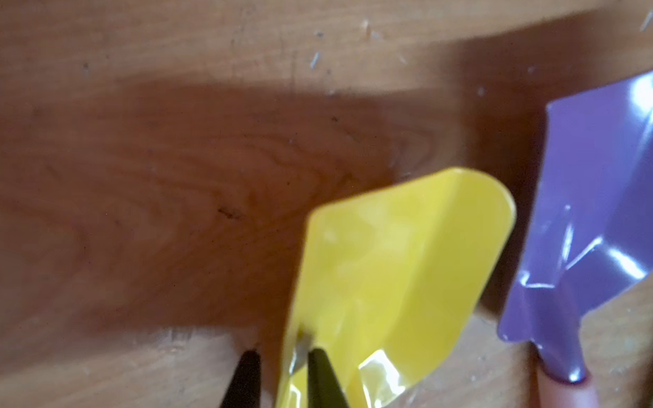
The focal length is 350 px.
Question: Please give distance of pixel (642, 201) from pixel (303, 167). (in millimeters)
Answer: 112

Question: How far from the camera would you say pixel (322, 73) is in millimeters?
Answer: 94

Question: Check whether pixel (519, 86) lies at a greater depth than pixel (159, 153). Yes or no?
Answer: Yes

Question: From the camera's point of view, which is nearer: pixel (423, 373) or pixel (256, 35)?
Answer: pixel (256, 35)

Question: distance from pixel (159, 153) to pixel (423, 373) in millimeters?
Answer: 104

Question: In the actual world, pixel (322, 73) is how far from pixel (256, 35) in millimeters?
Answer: 20

